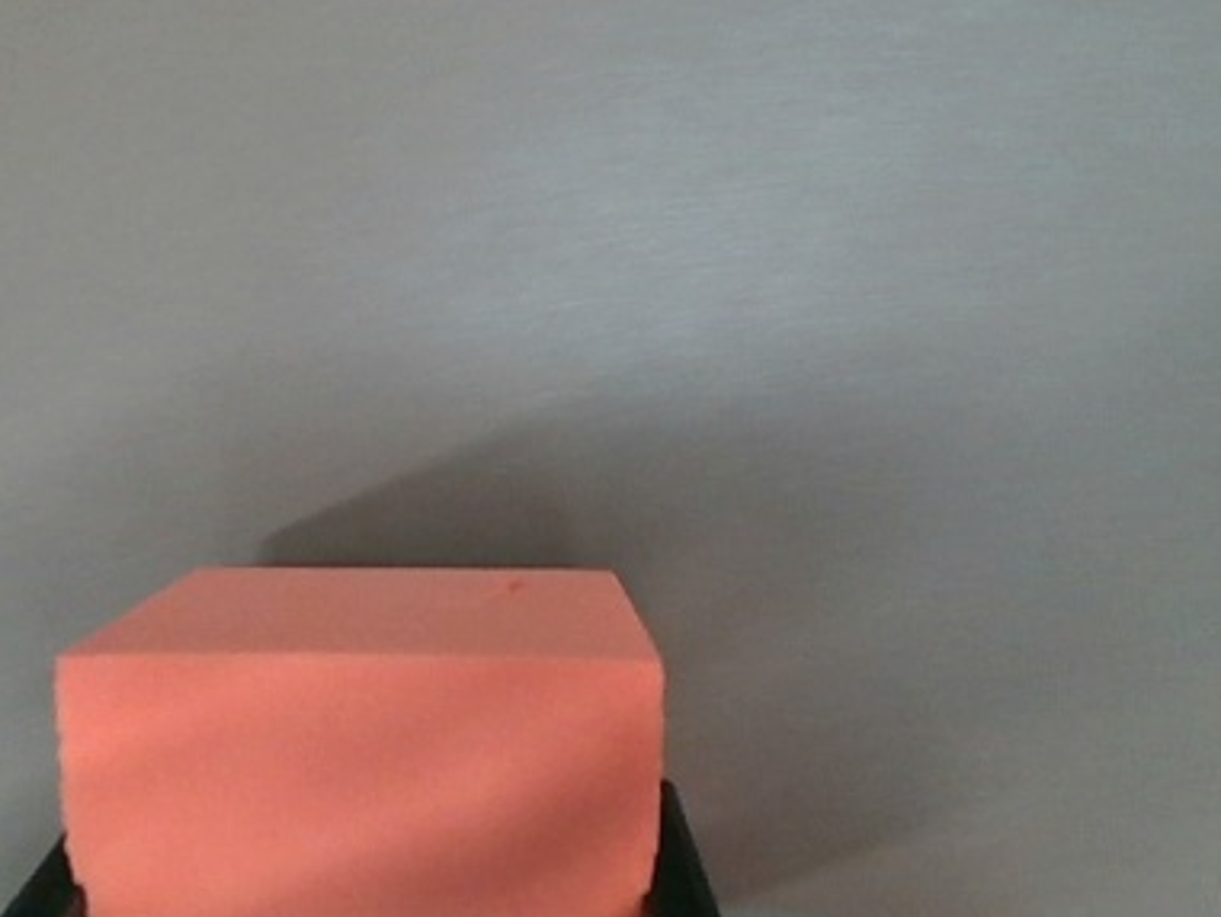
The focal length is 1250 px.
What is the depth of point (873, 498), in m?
0.186
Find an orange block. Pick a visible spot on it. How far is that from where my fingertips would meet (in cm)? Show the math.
Where the fingertips would meet: pixel (380, 838), depth ≈ 16.4 cm
Orange block: pixel (366, 790), depth ≈ 12.4 cm
Forward = object depth - fingertip depth = 12.4 - 16.4 = -4.0 cm
Right of the fingertips ≈ 0.1 cm
Down from the fingertips ≈ -1.9 cm
Distance = √(forward² + right² + down²) = √((-4.0)² + 0.1² + (-1.9)²) = 4.4 cm
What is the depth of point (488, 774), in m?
0.124
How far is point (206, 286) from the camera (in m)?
0.194
